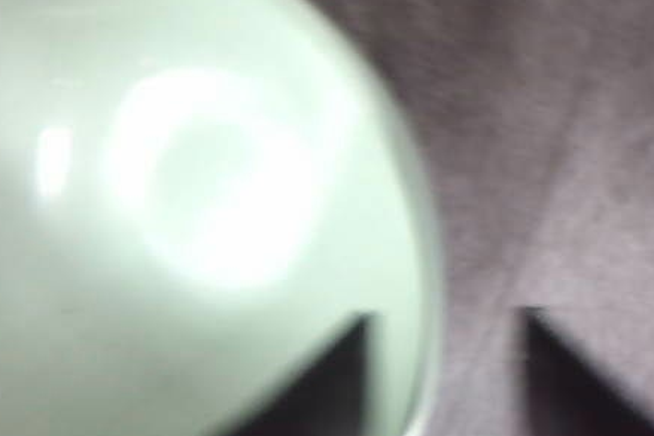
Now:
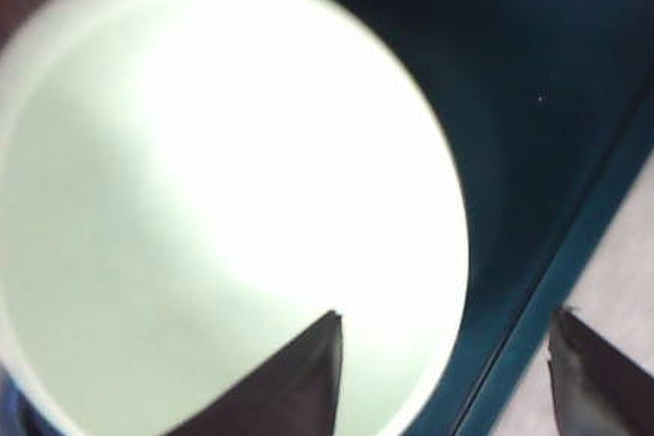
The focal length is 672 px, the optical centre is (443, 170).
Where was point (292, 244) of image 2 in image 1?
out of view
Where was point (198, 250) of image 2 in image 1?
out of view
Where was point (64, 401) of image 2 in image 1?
out of view
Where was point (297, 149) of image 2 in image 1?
out of view
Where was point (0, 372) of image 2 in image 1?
out of view
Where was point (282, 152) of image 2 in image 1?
out of view
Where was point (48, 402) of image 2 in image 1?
out of view
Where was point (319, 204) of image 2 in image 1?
out of view
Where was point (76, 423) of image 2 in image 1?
out of view
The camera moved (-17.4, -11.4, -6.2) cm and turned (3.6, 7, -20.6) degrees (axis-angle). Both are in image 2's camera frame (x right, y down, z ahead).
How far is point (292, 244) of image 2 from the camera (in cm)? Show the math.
In image 1: out of view, so can't triangulate
Estimated depth: about 23.3 cm
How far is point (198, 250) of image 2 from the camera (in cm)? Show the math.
In image 1: out of view, so can't triangulate
Estimated depth: about 23.2 cm
